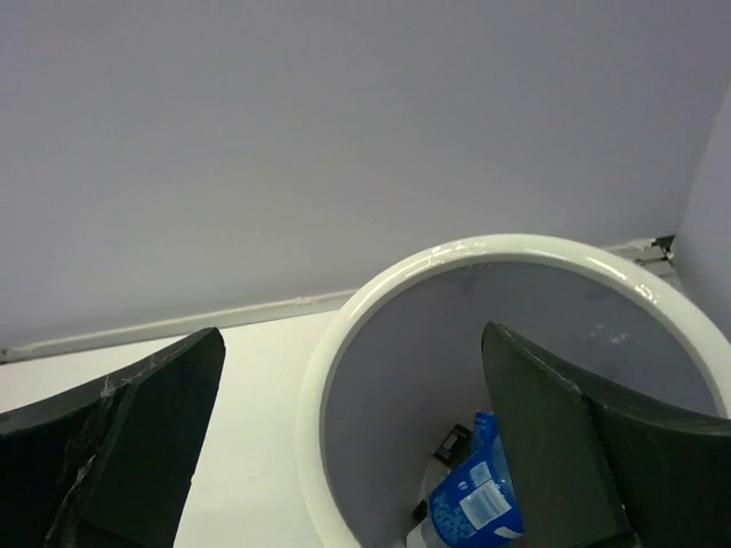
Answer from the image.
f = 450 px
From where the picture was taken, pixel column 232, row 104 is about 484 mm away.
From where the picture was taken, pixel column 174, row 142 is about 520 mm away.
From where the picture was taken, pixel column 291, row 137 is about 513 mm away.
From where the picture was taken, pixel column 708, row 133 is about 495 mm away.
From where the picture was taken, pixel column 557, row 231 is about 613 mm away.
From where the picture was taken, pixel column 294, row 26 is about 424 mm away.
